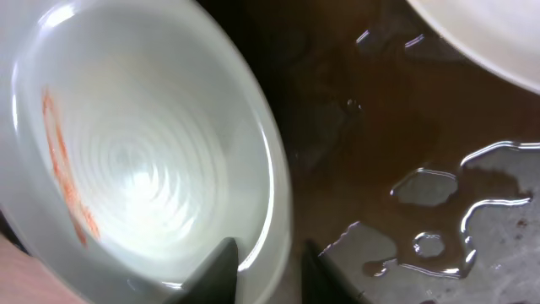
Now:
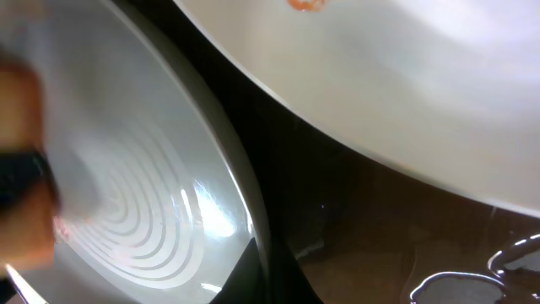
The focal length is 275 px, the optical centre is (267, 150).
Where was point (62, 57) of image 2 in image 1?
out of view
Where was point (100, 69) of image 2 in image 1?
out of view
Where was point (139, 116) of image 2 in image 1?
out of view
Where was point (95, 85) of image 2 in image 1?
out of view
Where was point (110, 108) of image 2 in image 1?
out of view
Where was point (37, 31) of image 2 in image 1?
out of view
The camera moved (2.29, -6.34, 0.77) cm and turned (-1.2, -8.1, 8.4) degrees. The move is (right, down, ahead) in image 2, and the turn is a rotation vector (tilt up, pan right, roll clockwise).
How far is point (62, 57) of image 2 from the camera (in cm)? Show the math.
In image 1: out of view, so can't triangulate
Estimated depth: about 10.9 cm
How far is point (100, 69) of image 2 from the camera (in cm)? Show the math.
In image 1: out of view, so can't triangulate
Estimated depth: about 10.2 cm
